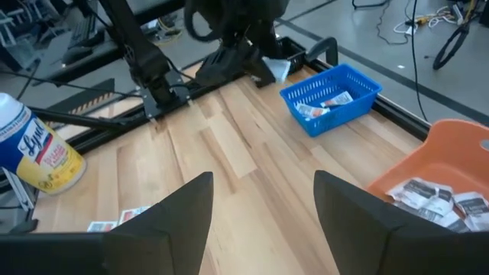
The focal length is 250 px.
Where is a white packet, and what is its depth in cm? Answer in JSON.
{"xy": [341, 96], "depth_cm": 51.2}
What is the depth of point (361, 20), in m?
2.435
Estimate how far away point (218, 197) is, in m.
0.433
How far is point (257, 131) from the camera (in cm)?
51.9
